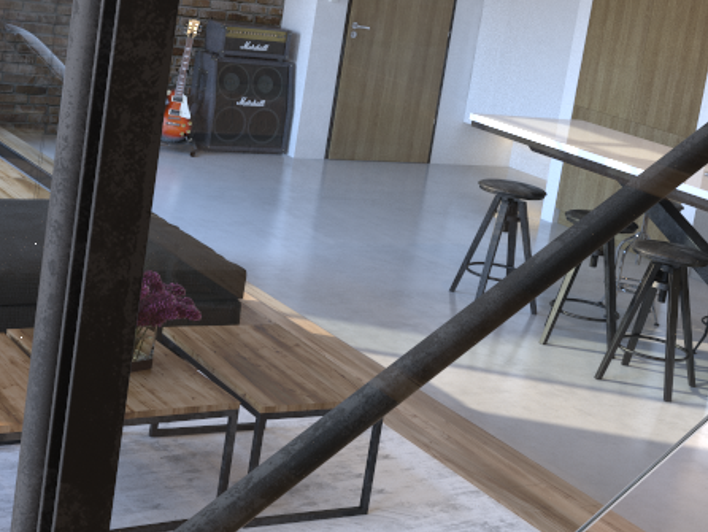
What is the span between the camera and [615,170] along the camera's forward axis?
2.58 ft

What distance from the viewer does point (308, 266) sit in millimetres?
694

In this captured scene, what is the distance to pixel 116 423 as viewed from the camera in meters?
0.65

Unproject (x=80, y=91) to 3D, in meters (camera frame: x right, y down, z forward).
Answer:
(-0.13, -0.08, 0.64)

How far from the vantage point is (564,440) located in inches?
32.6

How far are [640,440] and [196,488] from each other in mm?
301

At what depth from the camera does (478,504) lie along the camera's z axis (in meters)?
0.80

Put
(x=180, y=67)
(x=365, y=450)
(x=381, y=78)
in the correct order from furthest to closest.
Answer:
(x=365, y=450) → (x=381, y=78) → (x=180, y=67)

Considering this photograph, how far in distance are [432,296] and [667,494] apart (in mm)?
4612

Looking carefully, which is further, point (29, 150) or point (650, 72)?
point (29, 150)

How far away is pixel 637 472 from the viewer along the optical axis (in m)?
0.87

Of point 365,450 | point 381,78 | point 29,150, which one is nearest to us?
point 381,78

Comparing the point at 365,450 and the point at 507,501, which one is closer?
the point at 365,450

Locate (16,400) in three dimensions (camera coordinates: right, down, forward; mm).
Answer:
(-841, 334, 3536)

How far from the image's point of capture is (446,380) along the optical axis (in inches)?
30.1

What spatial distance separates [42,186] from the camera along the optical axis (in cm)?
689

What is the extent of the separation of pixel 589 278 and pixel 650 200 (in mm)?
58

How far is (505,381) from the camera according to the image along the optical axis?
788mm

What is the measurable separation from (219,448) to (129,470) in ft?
0.16

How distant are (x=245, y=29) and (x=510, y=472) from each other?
1.04 ft

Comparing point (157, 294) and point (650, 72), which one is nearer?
point (157, 294)

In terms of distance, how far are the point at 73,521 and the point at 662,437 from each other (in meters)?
0.38

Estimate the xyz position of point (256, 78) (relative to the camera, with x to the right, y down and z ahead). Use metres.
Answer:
(-0.05, -0.09, 0.65)
